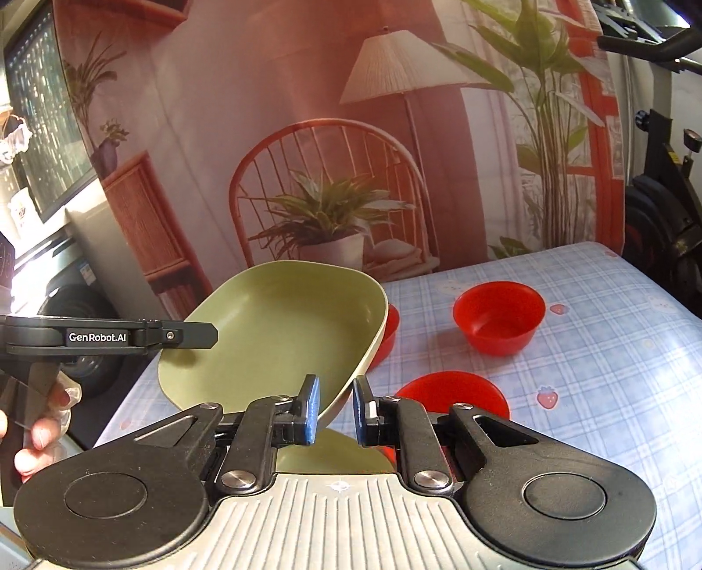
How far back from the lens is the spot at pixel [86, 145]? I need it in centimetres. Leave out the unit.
58.9
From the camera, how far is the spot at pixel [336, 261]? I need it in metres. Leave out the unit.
0.716
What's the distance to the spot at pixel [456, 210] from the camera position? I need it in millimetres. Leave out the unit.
630
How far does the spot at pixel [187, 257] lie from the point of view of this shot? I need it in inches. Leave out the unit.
29.5
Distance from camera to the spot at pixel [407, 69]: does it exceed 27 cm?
Yes.
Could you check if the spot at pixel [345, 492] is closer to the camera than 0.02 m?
No.
